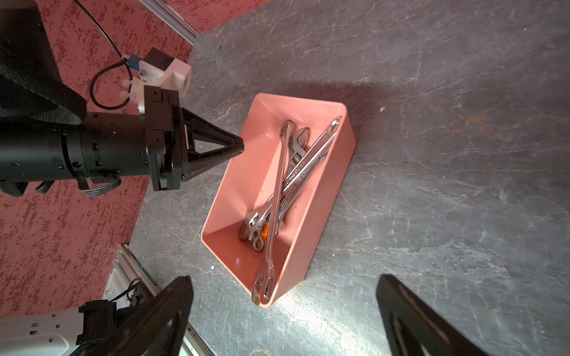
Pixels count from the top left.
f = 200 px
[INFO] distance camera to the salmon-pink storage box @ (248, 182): 35.1 cm
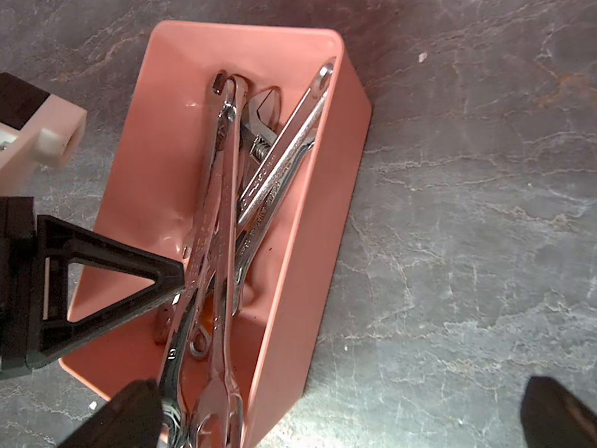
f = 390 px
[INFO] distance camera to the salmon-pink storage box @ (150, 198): 30.6 cm
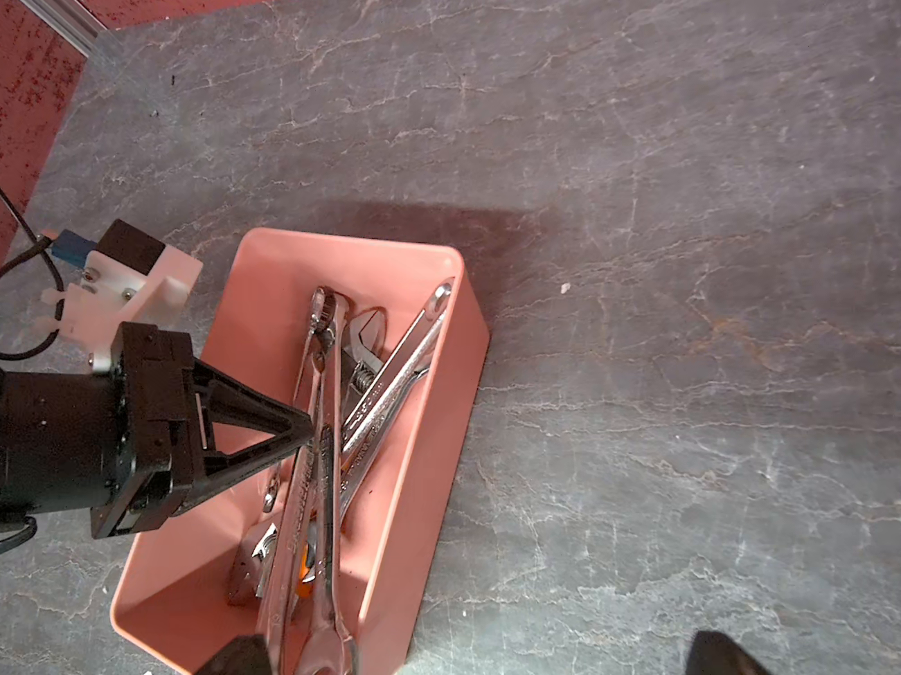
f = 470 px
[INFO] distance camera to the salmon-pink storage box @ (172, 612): 27.8 cm
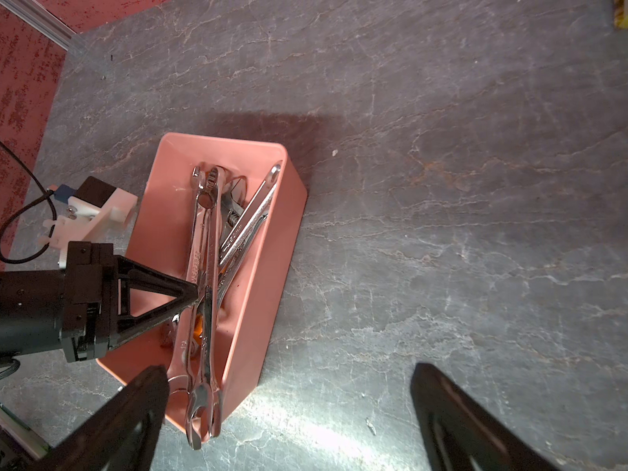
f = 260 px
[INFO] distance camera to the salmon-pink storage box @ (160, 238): 31.2 cm
